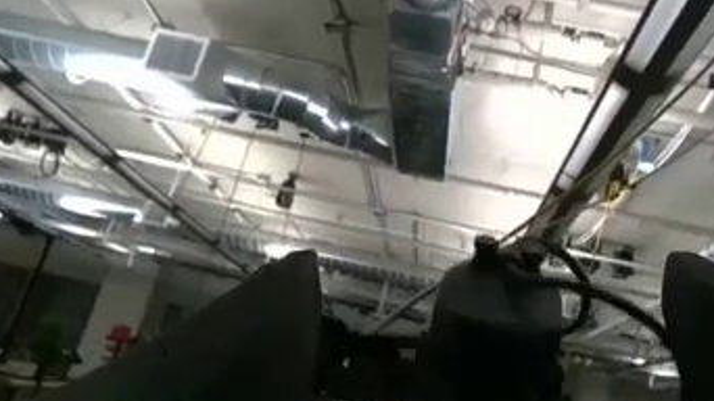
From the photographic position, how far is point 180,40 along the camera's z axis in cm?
392.2

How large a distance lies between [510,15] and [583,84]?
0.580 metres

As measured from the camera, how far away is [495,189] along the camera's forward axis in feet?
15.346

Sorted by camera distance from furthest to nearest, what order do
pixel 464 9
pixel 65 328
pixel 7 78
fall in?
1. pixel 65 328
2. pixel 7 78
3. pixel 464 9

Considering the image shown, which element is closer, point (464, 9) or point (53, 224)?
point (464, 9)

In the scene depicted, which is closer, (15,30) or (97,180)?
(15,30)

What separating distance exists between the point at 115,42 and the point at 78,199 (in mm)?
2167

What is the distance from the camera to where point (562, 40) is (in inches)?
123.74

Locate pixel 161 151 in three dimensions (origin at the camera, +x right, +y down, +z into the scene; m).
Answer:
(-1.555, -0.405, 5.650)

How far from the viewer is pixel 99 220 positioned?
5.759 m

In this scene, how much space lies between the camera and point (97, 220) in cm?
576.0

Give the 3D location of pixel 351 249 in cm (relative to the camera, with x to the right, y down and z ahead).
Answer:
(-2.7, 42.2, 599.6)

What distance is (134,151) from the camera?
566.5cm

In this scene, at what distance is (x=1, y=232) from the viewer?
550.0cm

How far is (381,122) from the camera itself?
13.699 ft

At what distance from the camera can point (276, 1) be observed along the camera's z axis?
364.3 cm

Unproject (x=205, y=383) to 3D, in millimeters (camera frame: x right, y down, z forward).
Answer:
(-14, 17, 68)

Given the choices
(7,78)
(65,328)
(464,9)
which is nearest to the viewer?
(464,9)

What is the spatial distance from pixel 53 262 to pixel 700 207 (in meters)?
4.743

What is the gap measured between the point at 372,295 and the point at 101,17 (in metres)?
3.038

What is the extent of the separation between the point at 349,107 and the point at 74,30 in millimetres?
1617

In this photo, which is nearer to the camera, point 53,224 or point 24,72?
point 24,72

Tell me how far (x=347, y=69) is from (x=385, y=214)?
1.829 meters
